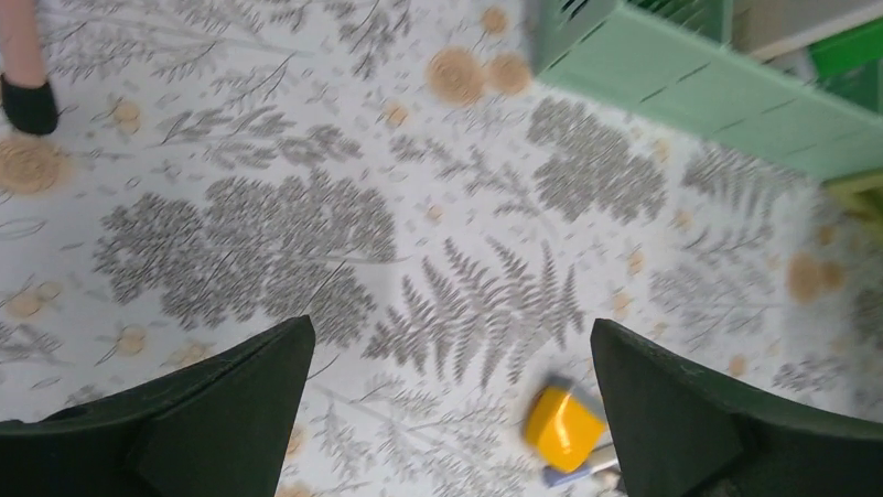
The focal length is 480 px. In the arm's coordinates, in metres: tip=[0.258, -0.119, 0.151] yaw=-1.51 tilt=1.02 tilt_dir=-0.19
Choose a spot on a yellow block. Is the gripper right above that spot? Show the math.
Yellow block: pixel (563, 428)
Spot straight below the gripper: (365, 322)
Error right in the picture ~ 0.123 m
Error up in the picture ~ -0.068 m
Picture right, in the arm's axes = (cos(yaw), sin(yaw)) = (cos(-1.51), sin(-1.51)) = (0.061, -0.998)
Picture up, in the arm's axes = (-sin(yaw), cos(yaw)) = (0.998, 0.061)
Move = error right * picture right + error up * picture up = 0.123 * (0.061, -0.998) + (-0.068) * (0.998, 0.061) = (-0.060, -0.127) m
Target = tip + move = (0.258, -0.119) + (-0.060, -0.127) = (0.198, -0.246) m
Distance to move = sqrt((-0.060)**2 + (-0.127)**2) = 0.140 m
Lined up (within 0.02 m)? 0.140 >= 0.02, so no
